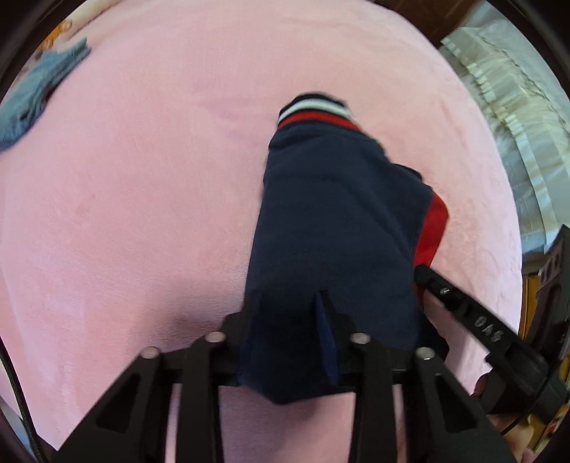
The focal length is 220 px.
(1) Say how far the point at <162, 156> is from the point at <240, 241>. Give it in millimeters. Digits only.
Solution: 75
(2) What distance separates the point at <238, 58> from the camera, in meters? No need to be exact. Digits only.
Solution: 0.15
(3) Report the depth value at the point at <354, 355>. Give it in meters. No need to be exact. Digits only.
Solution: 0.07
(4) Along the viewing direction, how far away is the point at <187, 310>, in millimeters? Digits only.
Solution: 98
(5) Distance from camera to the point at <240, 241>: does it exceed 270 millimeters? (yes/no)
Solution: no
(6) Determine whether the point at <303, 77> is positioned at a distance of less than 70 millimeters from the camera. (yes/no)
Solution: no
